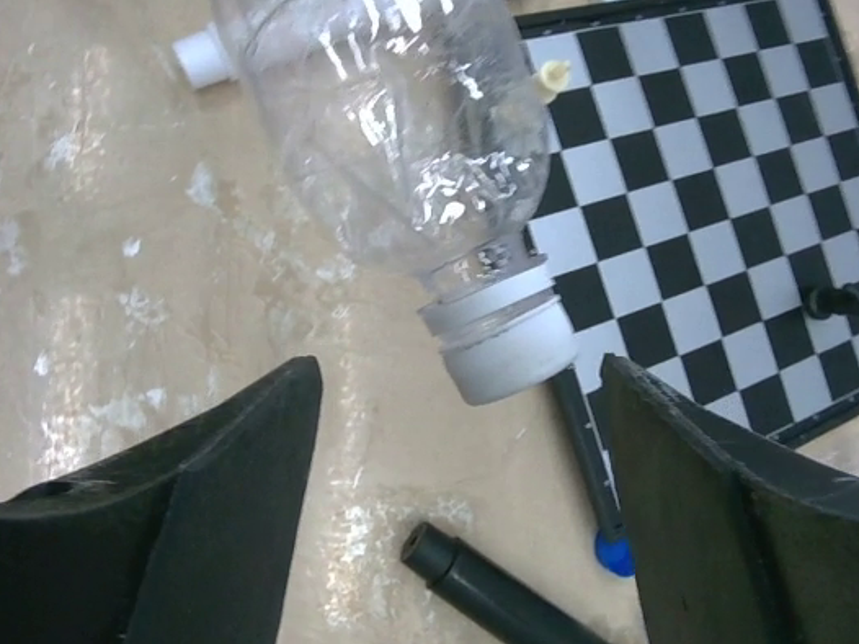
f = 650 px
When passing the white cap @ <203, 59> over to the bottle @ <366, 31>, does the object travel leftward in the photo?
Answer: No.
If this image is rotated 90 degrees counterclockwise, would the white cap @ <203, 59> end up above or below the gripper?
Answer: Below.
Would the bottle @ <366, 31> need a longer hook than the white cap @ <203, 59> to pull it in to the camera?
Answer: No.
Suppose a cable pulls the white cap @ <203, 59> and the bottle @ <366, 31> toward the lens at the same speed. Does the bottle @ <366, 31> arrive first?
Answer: Yes.
